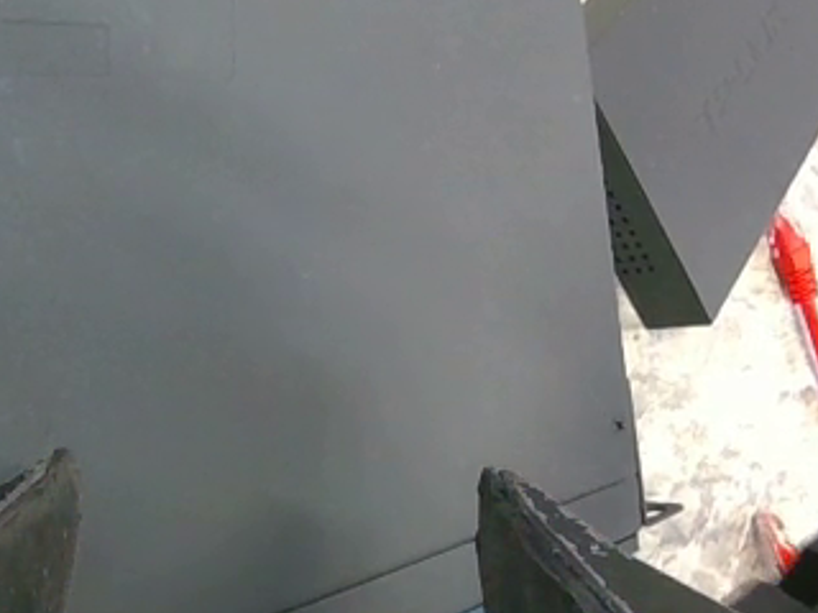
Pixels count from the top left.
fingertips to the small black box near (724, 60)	26 centimeters
